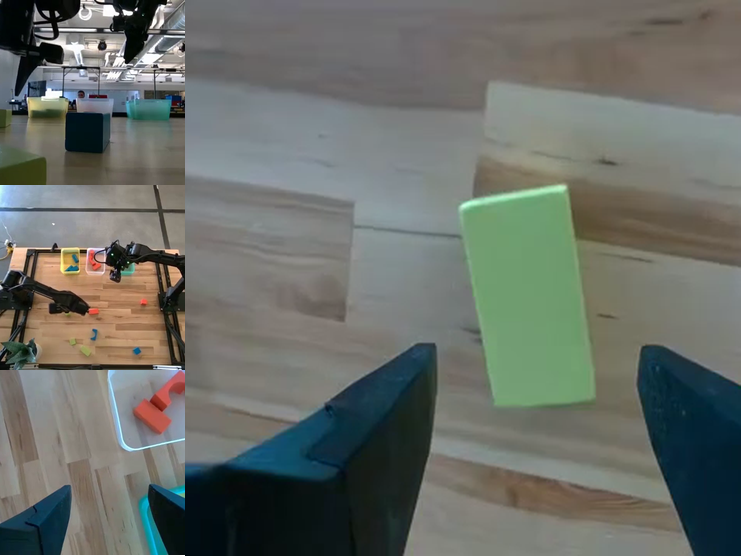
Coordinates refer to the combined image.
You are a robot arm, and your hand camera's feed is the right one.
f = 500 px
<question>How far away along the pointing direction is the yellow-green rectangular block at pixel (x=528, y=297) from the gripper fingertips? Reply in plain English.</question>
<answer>Estimated 3.5 cm.</answer>
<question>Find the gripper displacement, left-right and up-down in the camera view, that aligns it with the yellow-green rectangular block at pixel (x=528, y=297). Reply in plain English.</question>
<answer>0.2 cm left and 0.3 cm up, roughly.</answer>
